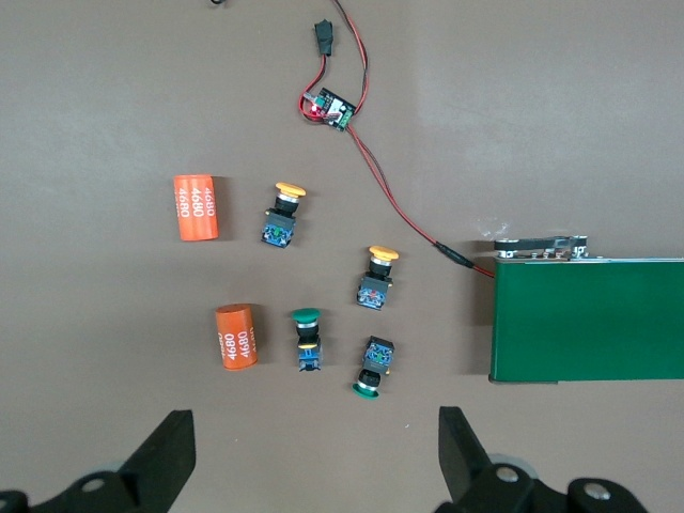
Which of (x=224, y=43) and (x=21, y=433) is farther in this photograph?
(x=21, y=433)

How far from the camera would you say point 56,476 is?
61.8cm

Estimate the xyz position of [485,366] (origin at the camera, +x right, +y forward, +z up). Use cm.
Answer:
(19.7, 57.9, -14.7)

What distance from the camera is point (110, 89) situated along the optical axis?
0.523m

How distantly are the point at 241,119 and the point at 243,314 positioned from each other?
25.1 cm

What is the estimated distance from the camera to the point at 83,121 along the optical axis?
1.739 ft

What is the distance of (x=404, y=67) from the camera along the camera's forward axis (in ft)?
1.684

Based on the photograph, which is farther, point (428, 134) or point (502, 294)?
point (428, 134)

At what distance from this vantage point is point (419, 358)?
580mm

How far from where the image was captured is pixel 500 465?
0.360 ft

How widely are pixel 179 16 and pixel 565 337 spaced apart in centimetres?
61.4

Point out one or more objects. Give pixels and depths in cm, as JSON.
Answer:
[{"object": "long dark green belt", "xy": [589, 320], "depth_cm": 49.0}, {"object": "small circuit board", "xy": [333, 108], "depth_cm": 51.5}]

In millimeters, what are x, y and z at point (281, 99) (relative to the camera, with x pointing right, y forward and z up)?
(-81, 523, 204)

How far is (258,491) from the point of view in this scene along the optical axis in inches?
24.36

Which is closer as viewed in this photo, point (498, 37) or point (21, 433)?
point (498, 37)

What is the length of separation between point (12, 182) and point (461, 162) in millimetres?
591

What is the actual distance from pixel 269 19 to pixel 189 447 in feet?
1.681

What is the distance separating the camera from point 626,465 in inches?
23.65
